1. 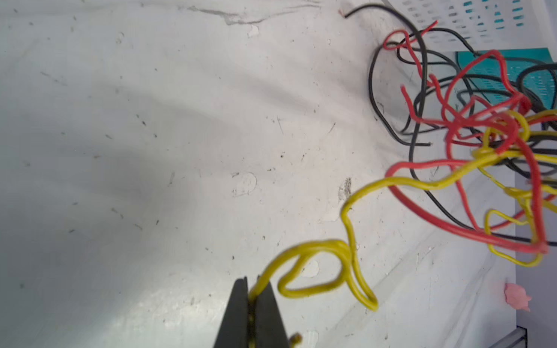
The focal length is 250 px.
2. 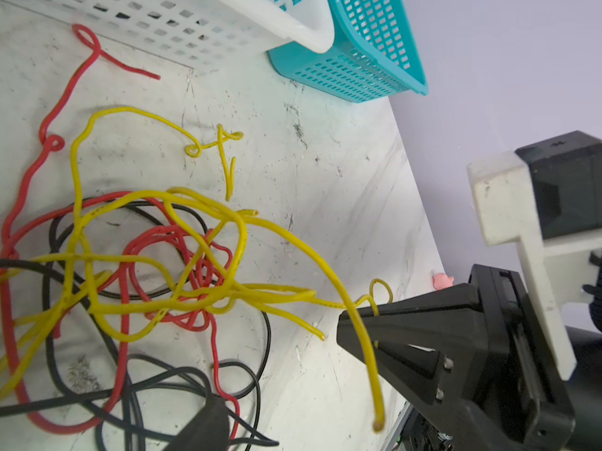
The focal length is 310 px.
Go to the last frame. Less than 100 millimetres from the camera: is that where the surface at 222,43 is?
No.
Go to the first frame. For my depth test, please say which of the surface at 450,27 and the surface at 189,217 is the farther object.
The surface at 450,27.
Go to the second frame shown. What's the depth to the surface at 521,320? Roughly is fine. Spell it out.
One hundred forty-three millimetres.
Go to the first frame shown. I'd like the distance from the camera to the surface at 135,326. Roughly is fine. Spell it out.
One hundred twenty millimetres.
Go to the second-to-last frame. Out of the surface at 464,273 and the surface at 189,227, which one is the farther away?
The surface at 464,273.
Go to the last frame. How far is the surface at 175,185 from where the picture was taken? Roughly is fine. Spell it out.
Two hundred thirty-two millimetres.
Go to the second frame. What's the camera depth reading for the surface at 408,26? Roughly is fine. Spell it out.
Four hundred sixty-two millimetres.
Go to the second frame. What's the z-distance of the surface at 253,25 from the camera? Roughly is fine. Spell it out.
Two hundred ten millimetres.
